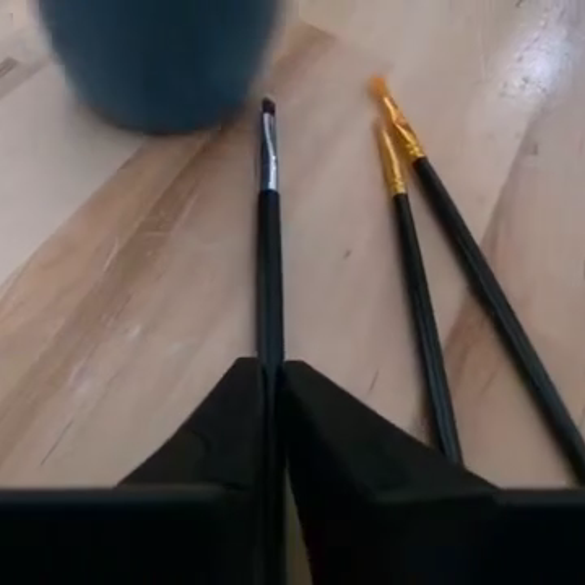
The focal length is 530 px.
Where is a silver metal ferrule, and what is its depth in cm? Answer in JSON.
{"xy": [270, 138], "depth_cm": 14.6}
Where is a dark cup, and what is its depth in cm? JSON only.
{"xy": [161, 57], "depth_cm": 11.8}
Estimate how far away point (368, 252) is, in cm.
13.3
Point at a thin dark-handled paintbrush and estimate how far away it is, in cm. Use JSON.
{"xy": [483, 281], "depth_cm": 12.8}
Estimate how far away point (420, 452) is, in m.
0.067
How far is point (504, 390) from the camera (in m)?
0.118
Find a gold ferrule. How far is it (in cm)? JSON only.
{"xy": [385, 140], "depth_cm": 15.0}
